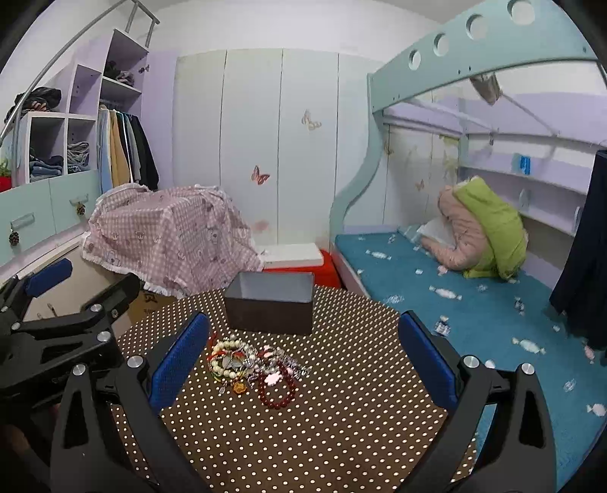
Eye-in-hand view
### depth from camera for the butterfly-stickered wardrobe located at (258, 152)
In metres, please. Leave out the unit.
1.46

### Depth-wise, which is further back, pixel (264, 66) or pixel (108, 262)?
pixel (264, 66)

### Could you check if pixel (379, 247) is closer to the camera than 0.6 meters?
No

### From this vantage point, how far off is pixel (351, 276) in metres? Leave out the unit.
1.26

### What is the true 3D distance from pixel (450, 107) to the butterfly-stickered wardrobe located at (258, 152) in metres? Leave out the unit.
1.63

